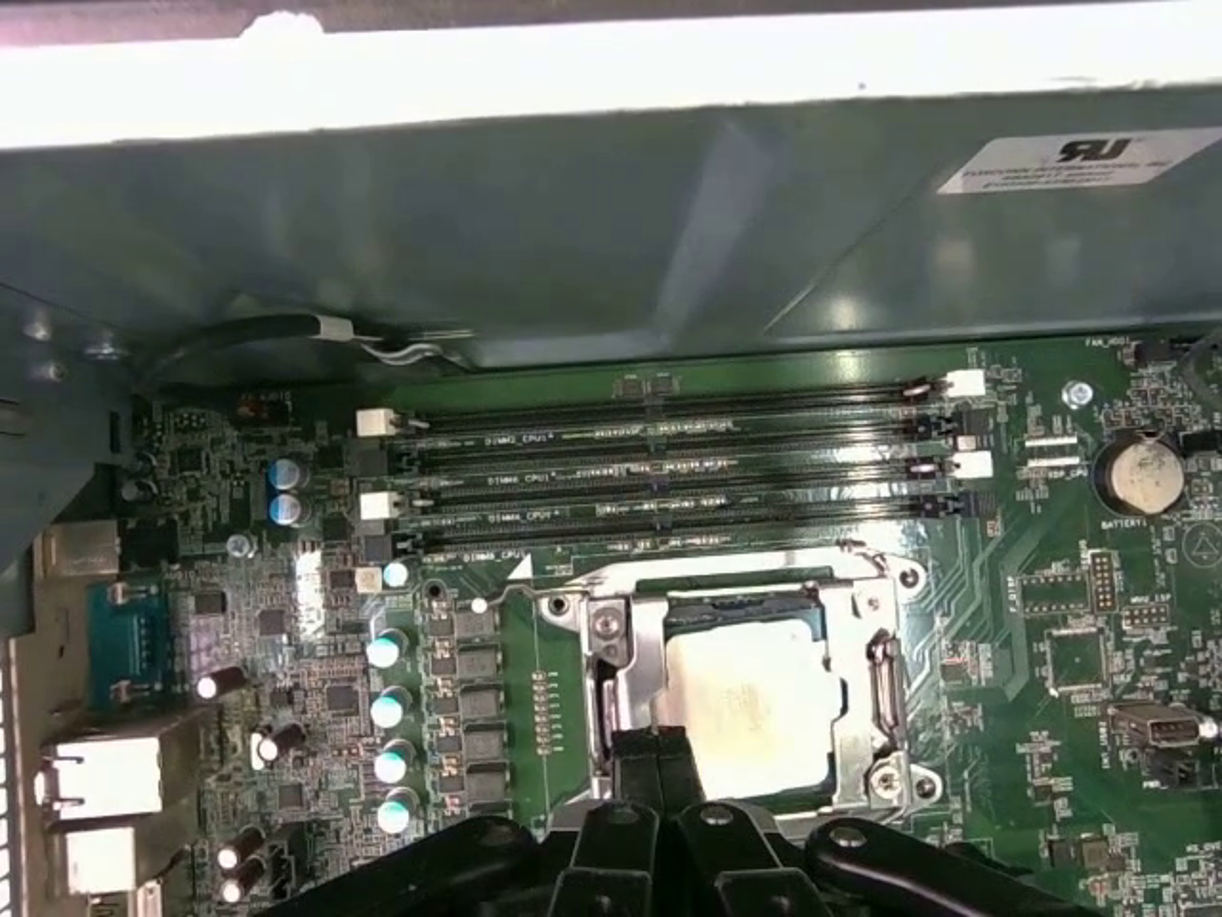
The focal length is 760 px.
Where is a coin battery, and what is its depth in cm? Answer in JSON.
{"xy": [1144, 469], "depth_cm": 20.1}
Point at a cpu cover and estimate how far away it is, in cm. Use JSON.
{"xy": [883, 669], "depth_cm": 19.7}
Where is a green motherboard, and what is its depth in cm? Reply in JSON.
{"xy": [1070, 633], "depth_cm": 20.5}
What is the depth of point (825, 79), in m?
0.055
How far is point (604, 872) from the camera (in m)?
0.093
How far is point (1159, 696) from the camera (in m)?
0.205
